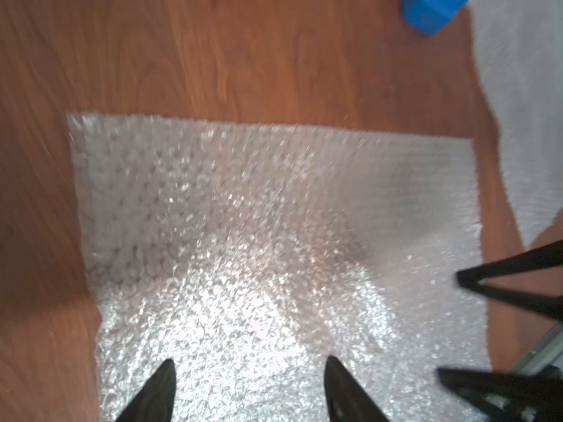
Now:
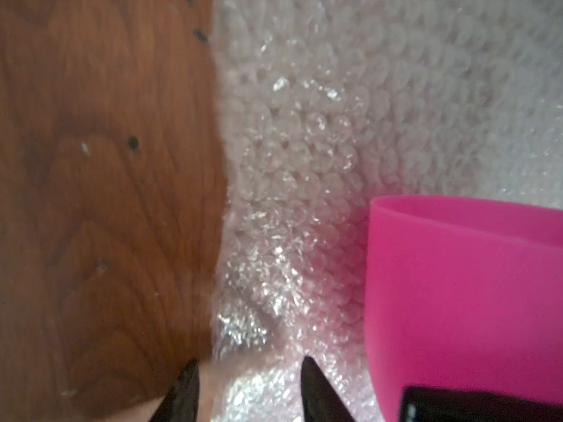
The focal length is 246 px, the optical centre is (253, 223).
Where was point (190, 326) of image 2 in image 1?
[39, 404]
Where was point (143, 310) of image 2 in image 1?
[0, 403]
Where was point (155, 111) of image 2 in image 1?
out of view
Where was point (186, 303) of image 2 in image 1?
[31, 390]
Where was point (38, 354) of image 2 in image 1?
out of view
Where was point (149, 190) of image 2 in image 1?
out of view
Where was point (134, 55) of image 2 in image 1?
out of view
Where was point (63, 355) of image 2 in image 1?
out of view
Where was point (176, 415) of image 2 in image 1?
on the gripper
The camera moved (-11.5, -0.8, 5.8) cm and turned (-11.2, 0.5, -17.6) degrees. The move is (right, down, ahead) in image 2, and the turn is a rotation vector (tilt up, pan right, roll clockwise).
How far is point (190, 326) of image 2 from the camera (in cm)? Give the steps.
Same point in image 1: (39, 404)
Lens distortion: small, but non-square pixels can throw off triangulation
Depth ≈ 8.7 cm
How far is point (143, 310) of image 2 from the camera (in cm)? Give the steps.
Same point in image 1: (0, 403)
Lens distortion: small, but non-square pixels can throw off triangulation
Depth ≈ 7.9 cm
